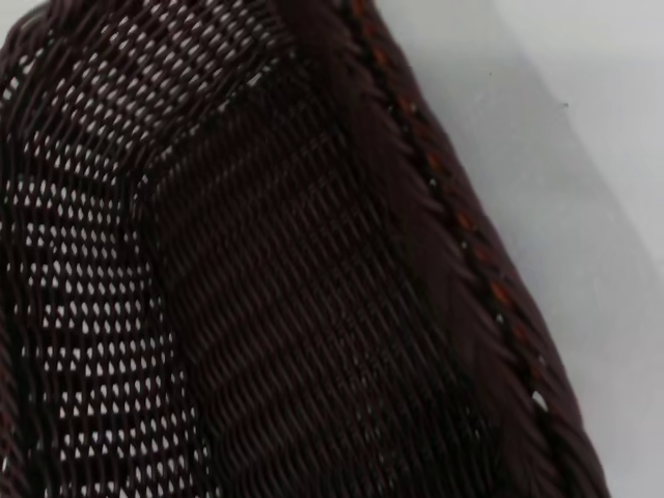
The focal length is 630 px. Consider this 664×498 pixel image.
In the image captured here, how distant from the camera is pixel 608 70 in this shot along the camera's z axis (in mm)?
288

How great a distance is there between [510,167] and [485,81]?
0.048 m

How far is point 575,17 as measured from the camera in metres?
0.299

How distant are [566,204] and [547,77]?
0.064 metres

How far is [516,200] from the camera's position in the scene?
297mm

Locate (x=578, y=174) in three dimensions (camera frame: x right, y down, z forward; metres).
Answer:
(0.108, -0.034, 0.286)

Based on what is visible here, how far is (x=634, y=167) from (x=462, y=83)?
3.69 inches

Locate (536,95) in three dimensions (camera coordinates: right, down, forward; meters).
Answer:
(0.094, -0.074, 0.301)

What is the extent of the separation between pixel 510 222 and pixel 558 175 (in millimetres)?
30

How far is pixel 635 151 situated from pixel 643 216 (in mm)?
29

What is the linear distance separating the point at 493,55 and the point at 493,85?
16 millimetres

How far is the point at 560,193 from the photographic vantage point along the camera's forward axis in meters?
0.288

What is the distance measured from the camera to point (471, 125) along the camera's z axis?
31.4cm

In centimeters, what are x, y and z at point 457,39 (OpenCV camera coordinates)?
(6.1, -10.9, 32.8)

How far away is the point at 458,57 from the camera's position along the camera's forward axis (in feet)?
1.067

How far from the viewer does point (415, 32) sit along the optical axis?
0.340m

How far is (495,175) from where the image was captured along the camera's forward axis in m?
0.304

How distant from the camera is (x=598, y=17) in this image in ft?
0.964
